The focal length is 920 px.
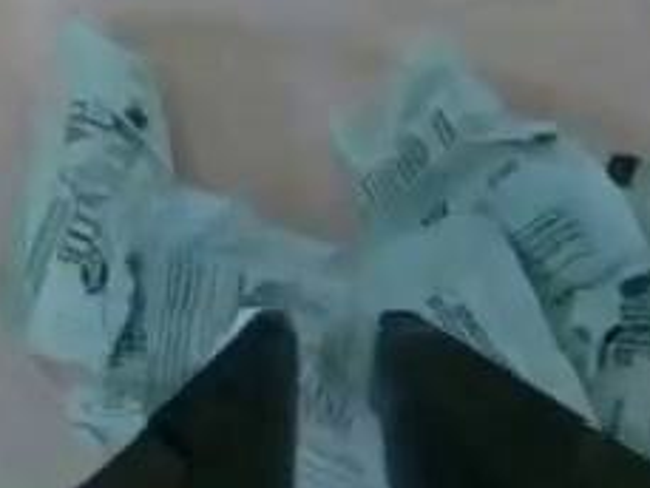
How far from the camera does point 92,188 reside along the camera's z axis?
0.433 feet

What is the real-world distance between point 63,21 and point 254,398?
9.5 cm

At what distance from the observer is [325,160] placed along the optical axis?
0.144 metres

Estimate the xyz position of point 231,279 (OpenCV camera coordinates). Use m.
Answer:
(-0.013, 0.005, 0.127)

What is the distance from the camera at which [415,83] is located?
136mm

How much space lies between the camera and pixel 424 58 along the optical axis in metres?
0.139

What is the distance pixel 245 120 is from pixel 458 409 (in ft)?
0.255

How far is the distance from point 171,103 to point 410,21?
0.040 metres

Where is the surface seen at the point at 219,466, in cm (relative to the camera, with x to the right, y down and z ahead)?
(-0.8, 1.6, 6.8)

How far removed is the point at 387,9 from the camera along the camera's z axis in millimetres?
142

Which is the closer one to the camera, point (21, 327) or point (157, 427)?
point (157, 427)

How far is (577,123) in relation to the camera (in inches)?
5.42

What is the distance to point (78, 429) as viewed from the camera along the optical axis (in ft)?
0.496

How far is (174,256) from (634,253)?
61mm

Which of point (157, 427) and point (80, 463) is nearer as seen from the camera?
point (157, 427)

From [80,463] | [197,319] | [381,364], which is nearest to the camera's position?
[381,364]

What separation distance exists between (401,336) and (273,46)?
0.207 feet

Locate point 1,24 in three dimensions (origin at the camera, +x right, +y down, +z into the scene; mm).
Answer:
(-56, -38, 153)

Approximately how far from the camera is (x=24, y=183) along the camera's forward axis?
15.2 cm

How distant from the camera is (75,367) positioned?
13.7cm

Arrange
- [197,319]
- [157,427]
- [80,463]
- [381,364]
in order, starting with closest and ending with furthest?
[157,427] → [381,364] → [197,319] → [80,463]
